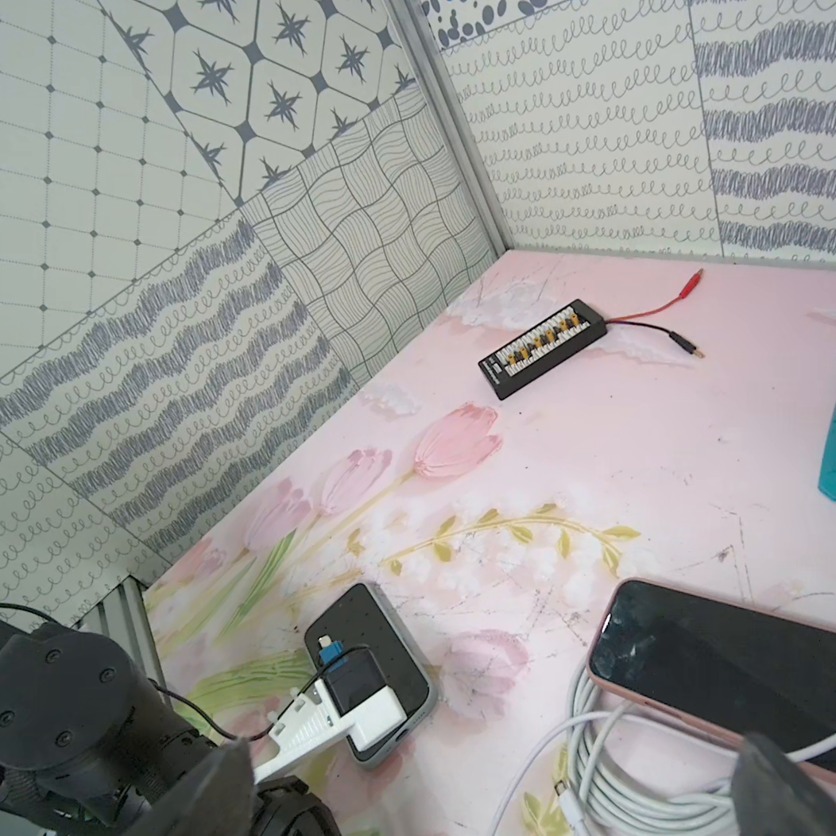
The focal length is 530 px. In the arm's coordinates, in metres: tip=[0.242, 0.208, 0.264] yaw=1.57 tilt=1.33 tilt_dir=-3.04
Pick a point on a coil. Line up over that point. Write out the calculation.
Coil: at (626, 794)
Where the gripper would land: below the image
Gap right in the image ~ -0.014 m
Gap up in the image ~ 0.076 m
Image right, in the arm's axes = (cos(yaw), sin(yaw)) = (cos(1.57), sin(1.57)) = (0.001, 1.000)
Image up, in the arm's axes = (-sin(yaw), cos(yaw)) = (-1.000, 0.001)
Move = gap right * image right + gap up * image up = -0.014 * (0.001, 1.000) + 0.076 * (-1.000, 0.001) = (-0.076, -0.014) m
Target = tip + move = (0.242, 0.208) + (-0.076, -0.014) = (0.166, 0.194) m
Length of the move = sqrt((-0.076)**2 + (-0.014)**2) = 0.077 m
Lined up before the move (within 0.02 m)? 0.077 >= 0.02, so no
